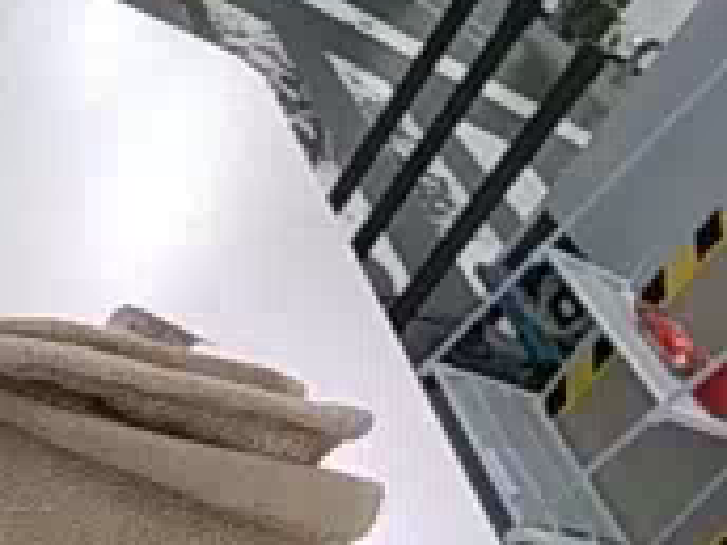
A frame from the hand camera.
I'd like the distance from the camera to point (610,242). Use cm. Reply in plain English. Approximately 256 cm.
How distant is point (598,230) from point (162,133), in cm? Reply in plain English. Looks like 212 cm.
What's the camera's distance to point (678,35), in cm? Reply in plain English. Point (678,35) sits about 264 cm away.
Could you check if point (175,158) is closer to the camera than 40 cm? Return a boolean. False
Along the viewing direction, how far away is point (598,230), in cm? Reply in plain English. Estimated at 261 cm.
